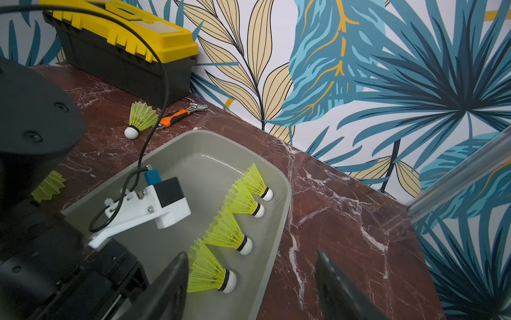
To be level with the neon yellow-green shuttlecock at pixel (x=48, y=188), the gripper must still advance 7 inches.
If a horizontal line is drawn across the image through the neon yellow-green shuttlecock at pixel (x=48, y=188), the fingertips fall below it.
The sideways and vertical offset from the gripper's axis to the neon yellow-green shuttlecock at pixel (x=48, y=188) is 13 inches to the left and 3 inches down.
